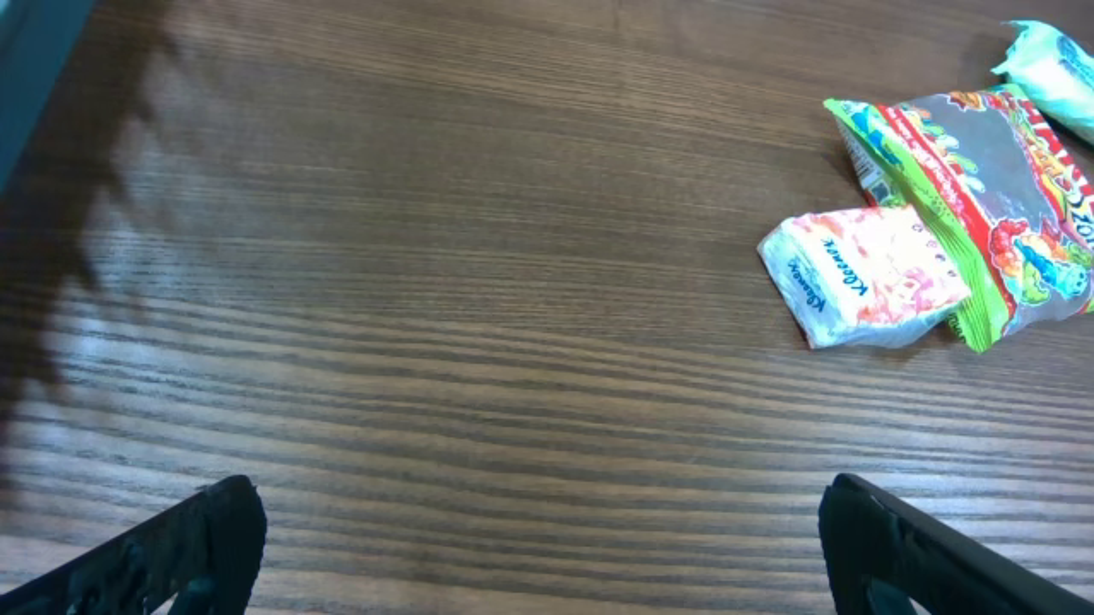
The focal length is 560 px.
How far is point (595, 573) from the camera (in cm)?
18.9
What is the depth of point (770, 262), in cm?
25.0
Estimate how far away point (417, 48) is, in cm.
26.9
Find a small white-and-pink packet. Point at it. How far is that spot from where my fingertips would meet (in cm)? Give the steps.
Where the fingertips would meet: pixel (544, 505), depth ≈ 9.5 cm
Small white-and-pink packet: pixel (864, 275), depth ≈ 22.6 cm
Forward = object depth - fingertip depth = 22.6 - 9.5 = 13.1 cm
Right of the fingertips ≈ 13.0 cm
Down from the fingertips ≈ -4.7 cm
Straight-line distance = sqrt(forward^2 + right^2 + down^2) = sqrt(13.1^2 + 13.0^2 + (-4.7)^2) = 19.0 cm
